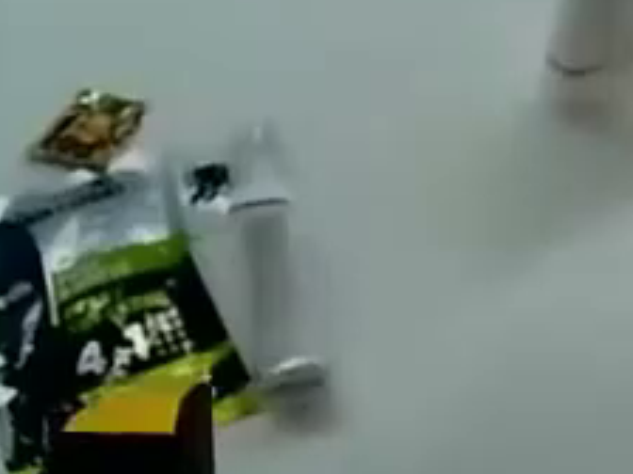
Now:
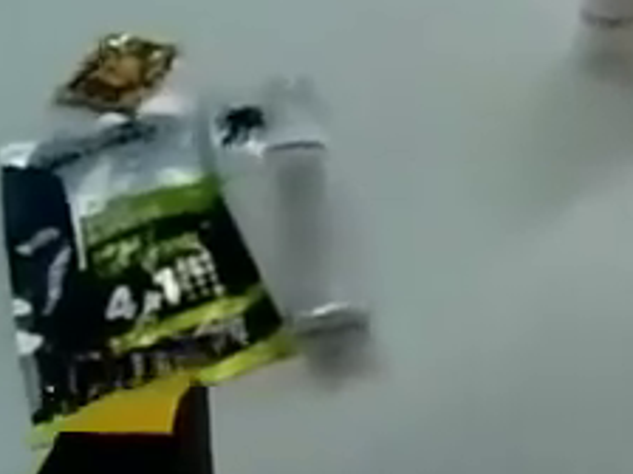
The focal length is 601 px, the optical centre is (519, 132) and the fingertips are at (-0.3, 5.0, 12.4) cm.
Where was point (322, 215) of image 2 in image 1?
[288, 271]
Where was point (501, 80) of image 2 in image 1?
[468, 131]
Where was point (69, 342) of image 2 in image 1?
[41, 395]
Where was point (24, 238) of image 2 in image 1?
out of view
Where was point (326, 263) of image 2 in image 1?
[293, 318]
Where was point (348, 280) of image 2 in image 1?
[316, 334]
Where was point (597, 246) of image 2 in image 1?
[567, 295]
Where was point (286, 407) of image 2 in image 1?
[255, 462]
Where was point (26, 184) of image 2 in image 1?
[0, 239]
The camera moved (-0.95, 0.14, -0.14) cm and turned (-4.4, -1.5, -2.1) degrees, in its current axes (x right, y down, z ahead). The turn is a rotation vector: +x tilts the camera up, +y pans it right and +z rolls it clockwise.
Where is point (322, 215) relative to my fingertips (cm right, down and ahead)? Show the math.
Same point in image 1: (288, 271)
Lens distortion: too large to triangulate
Estimated depth ≈ 25.4 cm
Right of the camera ≈ -8.7 cm
Down from the camera ≈ 3.7 cm
Offset = (right, down, depth) - fingertips = (-8.7, 3.7, 25.4) - (-0.3, 5.0, 12.4) = (-8.4, -1.3, 13.0) cm
Between the fingers? no
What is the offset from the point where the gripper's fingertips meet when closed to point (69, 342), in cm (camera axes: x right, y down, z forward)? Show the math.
Same point in image 1: (41, 395)
Lens distortion: too large to triangulate
Estimated depth ≈ 17.8 cm
Right of the camera ≈ -18.0 cm
Down from the camera ≈ 8.4 cm
Offset = (right, down, depth) - fingertips = (-18.0, 8.4, 17.8) - (-0.3, 5.0, 12.4) = (-17.7, 3.4, 5.4) cm
Between the fingers? no
